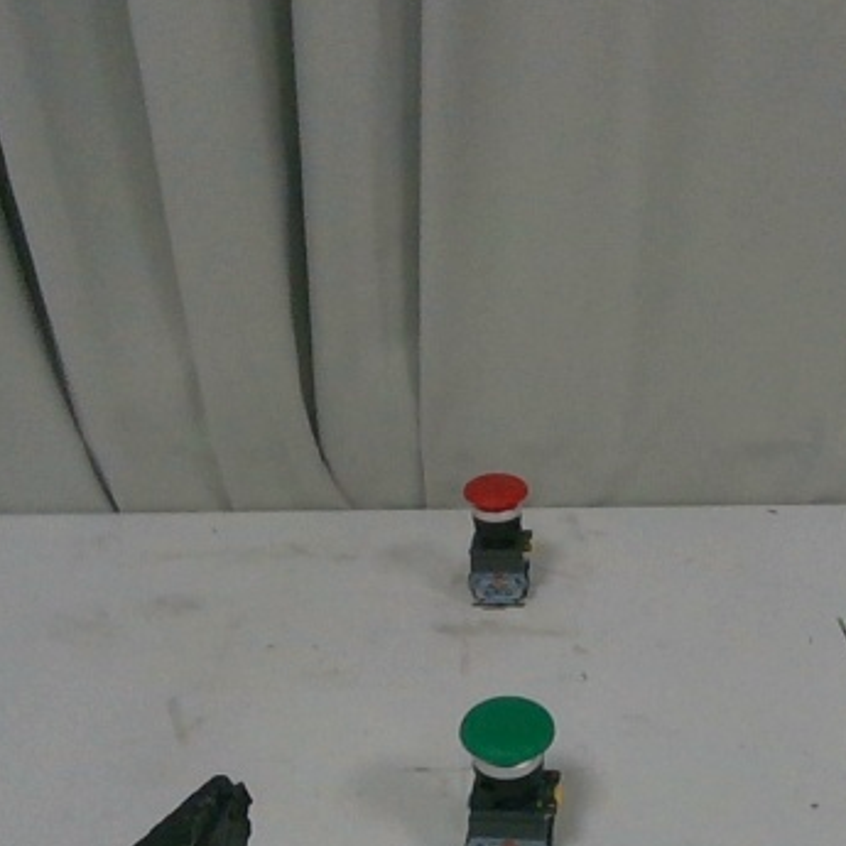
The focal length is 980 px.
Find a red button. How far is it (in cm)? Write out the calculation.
Position in the image: (494, 494)
Endpoints: (464, 492), (528, 492)
Apparent size = 528 - 464 = 64 px
Real size ≈ 3.7 cm
Depth = focal length * real size / apparent size = 980 * 3.7 / 64 = 56.7 cm
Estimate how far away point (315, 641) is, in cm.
57.1
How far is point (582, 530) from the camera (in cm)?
67.8
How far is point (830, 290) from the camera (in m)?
0.597
